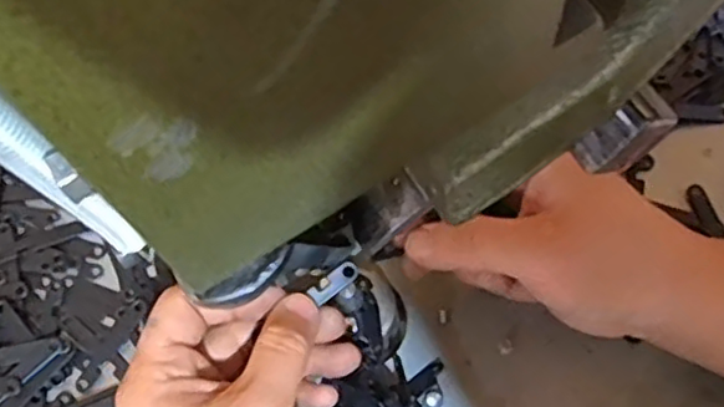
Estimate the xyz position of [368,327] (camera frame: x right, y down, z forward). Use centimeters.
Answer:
(0.3, 5.8, 35.4)

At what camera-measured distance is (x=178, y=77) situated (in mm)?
90

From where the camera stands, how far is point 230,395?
0.894ft

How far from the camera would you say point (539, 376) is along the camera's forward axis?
35.9 cm

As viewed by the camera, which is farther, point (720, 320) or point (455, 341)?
point (455, 341)

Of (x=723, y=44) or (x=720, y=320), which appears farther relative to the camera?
(x=723, y=44)

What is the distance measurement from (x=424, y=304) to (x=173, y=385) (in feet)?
0.452

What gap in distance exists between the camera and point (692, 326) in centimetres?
29.3

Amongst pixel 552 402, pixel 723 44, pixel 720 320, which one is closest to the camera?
pixel 720 320

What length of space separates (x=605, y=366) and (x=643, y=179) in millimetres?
99

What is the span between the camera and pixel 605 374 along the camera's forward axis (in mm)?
358

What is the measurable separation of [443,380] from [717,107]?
7.95 inches

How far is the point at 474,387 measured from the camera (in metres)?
0.359

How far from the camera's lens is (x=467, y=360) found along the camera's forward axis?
0.364 meters

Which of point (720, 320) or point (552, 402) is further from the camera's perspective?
point (552, 402)

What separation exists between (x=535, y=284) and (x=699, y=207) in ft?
0.467

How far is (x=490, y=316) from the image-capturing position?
368 mm

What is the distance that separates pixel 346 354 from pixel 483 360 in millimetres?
83

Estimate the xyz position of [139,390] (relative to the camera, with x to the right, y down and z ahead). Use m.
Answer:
(-0.081, 0.068, 0.278)

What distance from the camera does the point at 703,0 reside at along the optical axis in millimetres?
157

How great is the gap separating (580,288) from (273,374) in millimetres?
119

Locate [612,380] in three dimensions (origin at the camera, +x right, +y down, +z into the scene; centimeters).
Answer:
(11.8, 8.3, 35.7)

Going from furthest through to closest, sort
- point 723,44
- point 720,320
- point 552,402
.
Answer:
point 723,44
point 552,402
point 720,320
